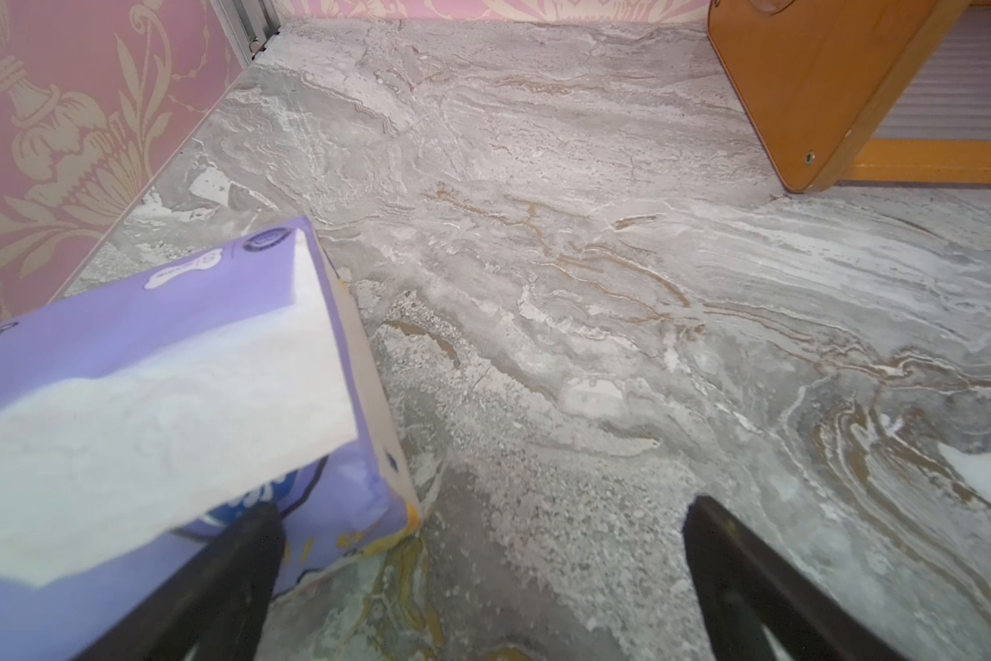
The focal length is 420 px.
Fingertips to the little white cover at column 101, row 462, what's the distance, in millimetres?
80 mm.
